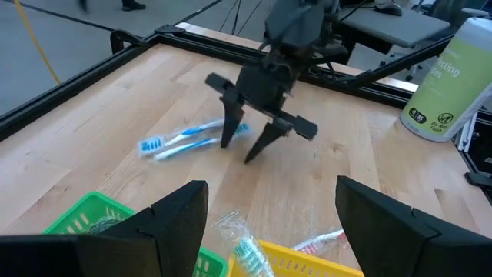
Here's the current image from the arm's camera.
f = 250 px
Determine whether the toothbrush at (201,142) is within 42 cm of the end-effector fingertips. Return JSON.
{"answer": true}
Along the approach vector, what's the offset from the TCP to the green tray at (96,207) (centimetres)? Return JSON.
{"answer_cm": 10}
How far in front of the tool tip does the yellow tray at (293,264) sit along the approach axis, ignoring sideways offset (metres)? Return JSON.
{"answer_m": 0.08}
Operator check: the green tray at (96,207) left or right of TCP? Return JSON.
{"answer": "left"}
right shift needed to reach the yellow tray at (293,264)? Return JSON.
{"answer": true}
